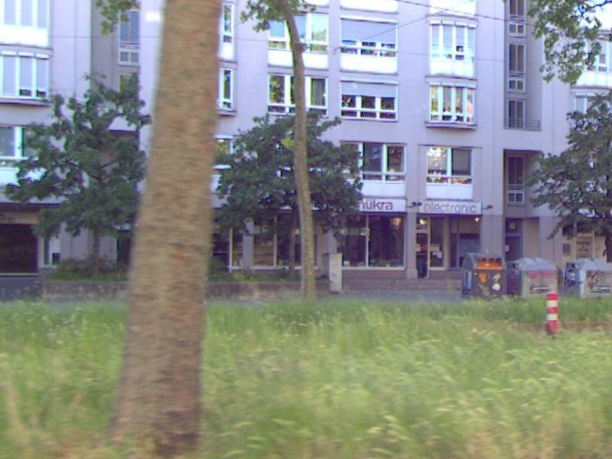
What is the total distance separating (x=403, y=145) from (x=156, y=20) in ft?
120

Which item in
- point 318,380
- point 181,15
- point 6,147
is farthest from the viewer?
point 6,147

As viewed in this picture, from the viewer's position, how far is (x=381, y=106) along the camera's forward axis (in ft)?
155

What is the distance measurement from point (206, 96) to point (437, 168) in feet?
122

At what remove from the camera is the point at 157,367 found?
5.68m

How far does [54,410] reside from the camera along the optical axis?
6.80 meters

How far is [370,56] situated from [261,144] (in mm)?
7876

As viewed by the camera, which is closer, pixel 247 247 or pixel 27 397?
pixel 27 397

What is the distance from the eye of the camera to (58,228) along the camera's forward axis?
39261 mm

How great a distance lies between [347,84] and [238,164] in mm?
8577

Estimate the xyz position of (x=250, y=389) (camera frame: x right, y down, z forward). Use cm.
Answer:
(-39, 113, 694)

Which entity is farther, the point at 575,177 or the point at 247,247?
the point at 247,247

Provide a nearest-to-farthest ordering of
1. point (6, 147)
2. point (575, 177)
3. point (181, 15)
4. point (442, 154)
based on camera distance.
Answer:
point (181, 15)
point (575, 177)
point (6, 147)
point (442, 154)

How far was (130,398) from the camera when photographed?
5.57m

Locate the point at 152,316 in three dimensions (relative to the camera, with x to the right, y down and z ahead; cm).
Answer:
(-88, 49, 564)

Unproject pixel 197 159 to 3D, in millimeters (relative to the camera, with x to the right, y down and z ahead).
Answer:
(-634, -404, 5798)

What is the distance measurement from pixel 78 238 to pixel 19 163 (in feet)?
22.6

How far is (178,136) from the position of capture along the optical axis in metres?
5.70

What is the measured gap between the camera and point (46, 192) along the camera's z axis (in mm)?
39225

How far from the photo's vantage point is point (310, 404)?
6.19 m

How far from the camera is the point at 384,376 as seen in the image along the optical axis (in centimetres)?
703

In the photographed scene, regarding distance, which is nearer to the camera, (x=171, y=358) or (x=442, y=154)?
(x=171, y=358)

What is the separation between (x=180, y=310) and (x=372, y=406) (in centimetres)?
147
